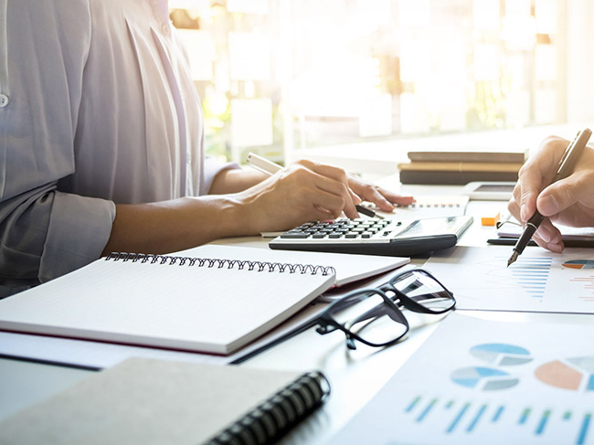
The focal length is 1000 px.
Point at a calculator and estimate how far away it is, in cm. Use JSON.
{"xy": [375, 236], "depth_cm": 83.8}
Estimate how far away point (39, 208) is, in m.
0.879
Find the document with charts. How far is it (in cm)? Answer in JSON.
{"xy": [570, 284], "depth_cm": 74.3}
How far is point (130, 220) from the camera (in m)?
0.914
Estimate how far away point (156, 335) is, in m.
0.619
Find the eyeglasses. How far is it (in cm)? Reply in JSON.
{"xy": [376, 311], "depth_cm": 65.9}
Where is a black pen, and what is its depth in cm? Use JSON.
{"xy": [560, 174], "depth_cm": 87.7}
